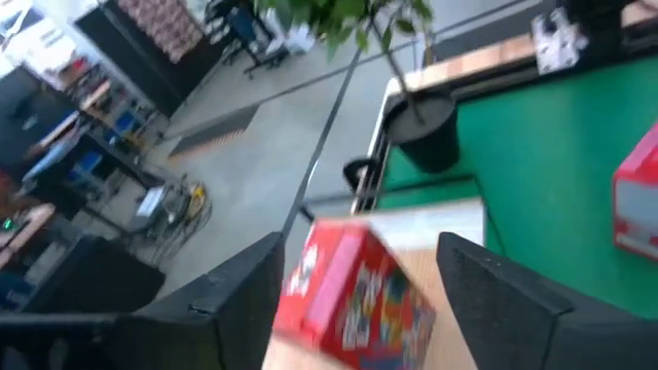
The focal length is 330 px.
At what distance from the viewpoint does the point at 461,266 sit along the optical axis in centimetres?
9.0

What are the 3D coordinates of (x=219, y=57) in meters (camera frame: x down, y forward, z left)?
(-2.153, 5.438, 1.844)

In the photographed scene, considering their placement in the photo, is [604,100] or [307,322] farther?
[604,100]

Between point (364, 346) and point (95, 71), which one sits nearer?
point (364, 346)

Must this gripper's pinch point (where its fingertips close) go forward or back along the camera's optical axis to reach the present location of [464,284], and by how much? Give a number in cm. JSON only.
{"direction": "back", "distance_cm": 2.2}

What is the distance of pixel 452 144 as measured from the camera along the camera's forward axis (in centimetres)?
51.9

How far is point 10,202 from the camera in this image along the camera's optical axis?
2.417m

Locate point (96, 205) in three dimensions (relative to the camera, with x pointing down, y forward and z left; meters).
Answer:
(0.202, 3.965, 2.833)

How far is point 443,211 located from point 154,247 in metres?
3.018

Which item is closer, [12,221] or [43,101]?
[12,221]

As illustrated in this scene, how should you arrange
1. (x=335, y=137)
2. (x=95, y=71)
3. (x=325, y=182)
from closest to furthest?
(x=325, y=182)
(x=335, y=137)
(x=95, y=71)

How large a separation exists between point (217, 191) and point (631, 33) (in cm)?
280.5

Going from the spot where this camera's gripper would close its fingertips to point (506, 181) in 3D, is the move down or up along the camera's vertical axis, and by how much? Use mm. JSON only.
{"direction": "up", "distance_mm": 29}

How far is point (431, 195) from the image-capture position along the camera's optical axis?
53.3 centimetres

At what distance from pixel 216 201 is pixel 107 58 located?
2938 mm

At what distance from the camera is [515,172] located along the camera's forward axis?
1.572 feet

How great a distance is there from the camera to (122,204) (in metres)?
3.768

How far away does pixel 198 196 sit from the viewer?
297.0 cm

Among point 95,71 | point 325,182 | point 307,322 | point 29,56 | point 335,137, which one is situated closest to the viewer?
point 307,322

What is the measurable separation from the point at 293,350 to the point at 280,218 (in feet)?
6.160

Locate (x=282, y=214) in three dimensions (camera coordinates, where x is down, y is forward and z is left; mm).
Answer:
(170, 2179, 324)

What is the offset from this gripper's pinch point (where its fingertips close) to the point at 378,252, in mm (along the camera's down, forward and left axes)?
(19, 86, -17)

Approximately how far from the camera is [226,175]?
2.998 metres

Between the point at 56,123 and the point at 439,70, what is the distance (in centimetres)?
308.2

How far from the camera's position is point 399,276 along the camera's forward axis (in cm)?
21.3

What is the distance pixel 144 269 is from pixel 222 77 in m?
3.717

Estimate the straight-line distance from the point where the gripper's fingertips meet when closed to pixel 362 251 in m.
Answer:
0.077
